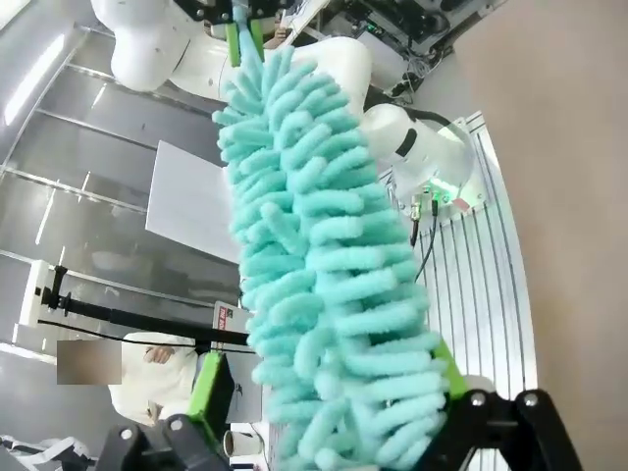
lens-to-point at column 39, row 296 distance: 313 millimeters
dist the point at column 39, row 296 to the point at column 460, row 130: 697 millimeters
the point at column 460, row 130 camera range: 597 millimeters
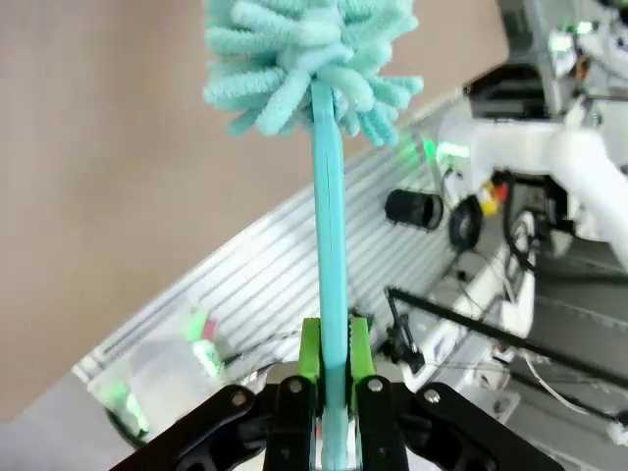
lens-to-point at column 607, row 365 distance: 2071 millimeters
dist the point at column 456, row 375 to the point at column 607, row 365: 2242 millimeters
the point at column 204, row 77 camera range: 342 millimeters
